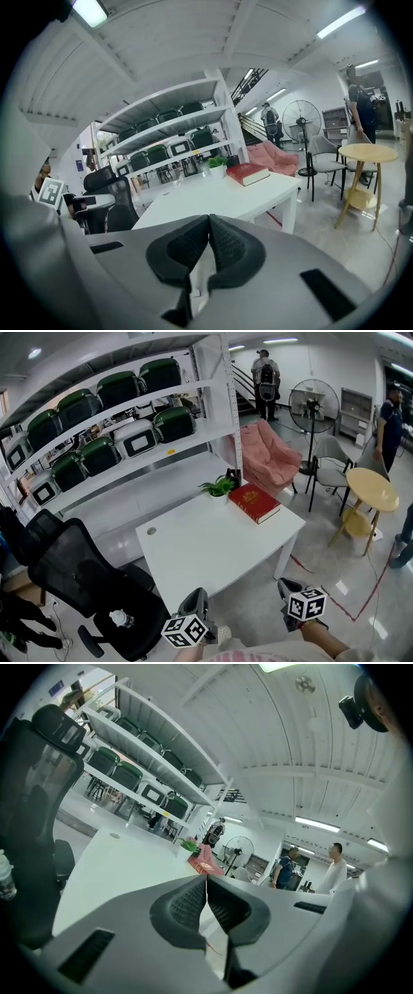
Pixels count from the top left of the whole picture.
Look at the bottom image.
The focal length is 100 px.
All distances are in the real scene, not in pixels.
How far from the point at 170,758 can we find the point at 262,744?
68.15 inches

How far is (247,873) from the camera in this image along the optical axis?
1.829 meters

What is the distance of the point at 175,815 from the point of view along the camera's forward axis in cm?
120.4

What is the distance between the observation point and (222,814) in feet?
18.956

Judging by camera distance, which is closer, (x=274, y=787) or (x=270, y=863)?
(x=274, y=787)

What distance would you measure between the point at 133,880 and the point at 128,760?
5.178 ft

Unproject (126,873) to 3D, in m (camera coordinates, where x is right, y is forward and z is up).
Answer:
(-0.273, 0.263, -0.167)

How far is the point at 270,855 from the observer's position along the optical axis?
3.785m

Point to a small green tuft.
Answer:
(188, 846)

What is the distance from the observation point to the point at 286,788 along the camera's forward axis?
199.8 centimetres

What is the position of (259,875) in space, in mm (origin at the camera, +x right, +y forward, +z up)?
(2274, 3629, -2122)

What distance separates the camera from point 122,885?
0.210 meters

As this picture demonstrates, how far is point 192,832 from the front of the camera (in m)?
1.804

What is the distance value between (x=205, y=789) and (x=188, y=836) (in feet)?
3.162

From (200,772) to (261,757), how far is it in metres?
1.391

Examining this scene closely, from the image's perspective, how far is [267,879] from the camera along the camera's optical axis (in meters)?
1.884

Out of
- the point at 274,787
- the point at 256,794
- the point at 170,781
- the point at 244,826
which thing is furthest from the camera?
the point at 244,826

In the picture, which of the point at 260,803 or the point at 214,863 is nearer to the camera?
the point at 214,863
